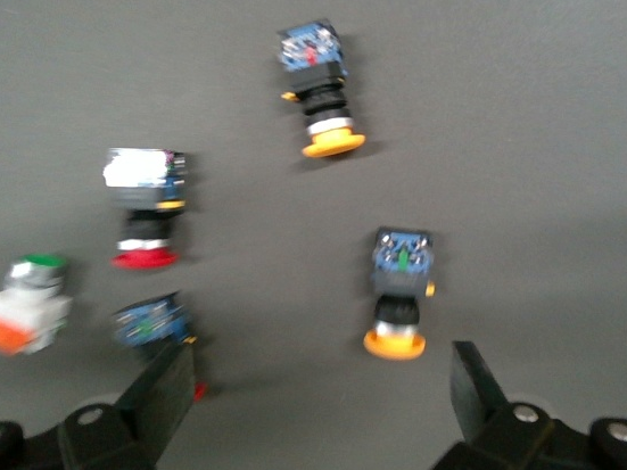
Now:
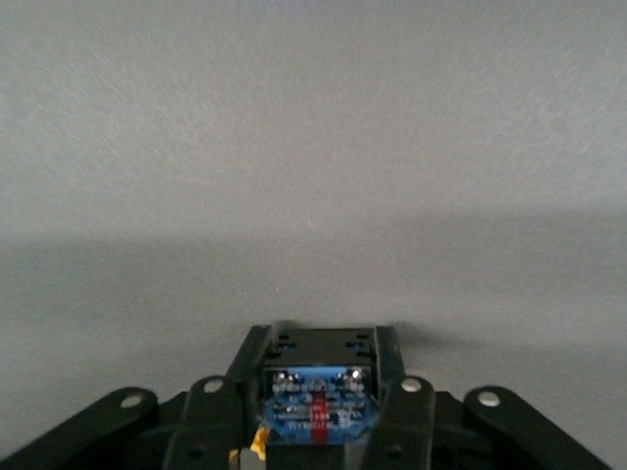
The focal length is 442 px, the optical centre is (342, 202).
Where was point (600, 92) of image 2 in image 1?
out of view
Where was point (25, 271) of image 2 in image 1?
[141, 36]
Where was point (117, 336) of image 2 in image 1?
[197, 61]
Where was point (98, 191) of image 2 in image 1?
out of view
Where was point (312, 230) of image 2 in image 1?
out of view
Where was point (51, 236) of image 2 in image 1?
[152, 13]
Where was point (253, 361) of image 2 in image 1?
on the gripper
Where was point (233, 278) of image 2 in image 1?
[253, 12]
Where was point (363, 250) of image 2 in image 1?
out of view
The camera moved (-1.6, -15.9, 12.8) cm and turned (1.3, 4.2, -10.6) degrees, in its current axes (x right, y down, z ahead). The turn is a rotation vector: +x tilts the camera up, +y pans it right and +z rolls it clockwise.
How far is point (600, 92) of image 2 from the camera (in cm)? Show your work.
Same point in image 1: out of view, so can't triangulate
Depth ≈ 15.7 cm
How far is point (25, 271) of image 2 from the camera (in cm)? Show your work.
Same point in image 1: (141, 36)
Lens distortion: small
Without the rotation = (141, 36) rotated by (-1.3, -4.2, 10.6) degrees = (137, 4)
Disparity in y = 4 - 271 = -267 px
Pixels from centre = 4 - 202 = -198 px
Depth = (focal length × move down - pixels from centre × move ahead) / disparity = (442 × (-15.9) - (-198) × 12.8) / (-267) = (-7027.8 - (-2534.4)) / (-267) = -4493.4 / (-267) = 16.8 cm
